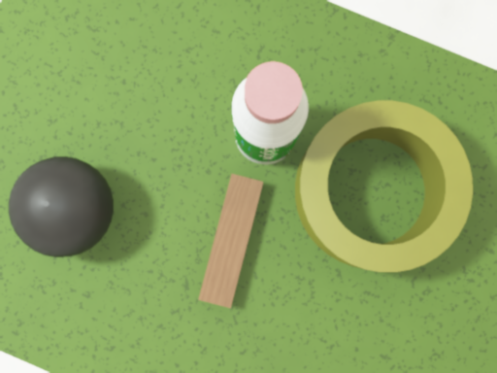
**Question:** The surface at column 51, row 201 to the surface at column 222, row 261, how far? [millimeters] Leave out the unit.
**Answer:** 121

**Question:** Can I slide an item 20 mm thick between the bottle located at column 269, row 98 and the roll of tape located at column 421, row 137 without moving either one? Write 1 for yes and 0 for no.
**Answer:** 0

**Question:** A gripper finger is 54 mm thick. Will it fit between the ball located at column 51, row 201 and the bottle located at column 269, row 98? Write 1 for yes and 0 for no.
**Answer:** 1

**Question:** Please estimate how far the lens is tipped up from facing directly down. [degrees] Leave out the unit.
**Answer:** 5

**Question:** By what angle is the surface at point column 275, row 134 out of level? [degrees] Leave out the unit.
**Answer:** 71

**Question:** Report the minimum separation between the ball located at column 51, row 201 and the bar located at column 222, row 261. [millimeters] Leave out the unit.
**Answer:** 70

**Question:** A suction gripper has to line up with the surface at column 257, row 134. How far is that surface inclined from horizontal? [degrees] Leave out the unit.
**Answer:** 71

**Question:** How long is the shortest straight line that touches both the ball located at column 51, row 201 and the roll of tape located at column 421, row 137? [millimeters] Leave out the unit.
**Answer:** 123

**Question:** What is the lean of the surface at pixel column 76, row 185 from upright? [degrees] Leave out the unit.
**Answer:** 52

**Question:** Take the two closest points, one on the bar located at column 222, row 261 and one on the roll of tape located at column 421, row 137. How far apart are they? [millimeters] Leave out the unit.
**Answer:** 23

